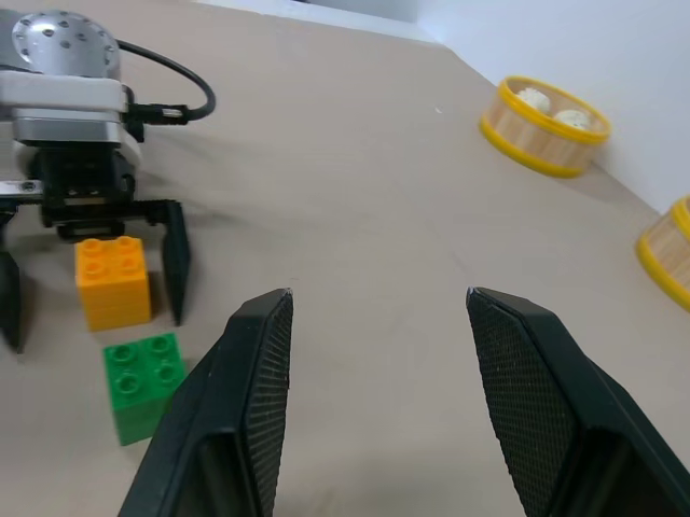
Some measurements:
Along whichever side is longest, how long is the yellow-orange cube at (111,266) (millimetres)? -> Roughly 53 mm
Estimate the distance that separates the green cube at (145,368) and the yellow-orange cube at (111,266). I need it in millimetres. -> Roughly 71 mm
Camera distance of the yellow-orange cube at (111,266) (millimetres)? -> Roughly 230 mm
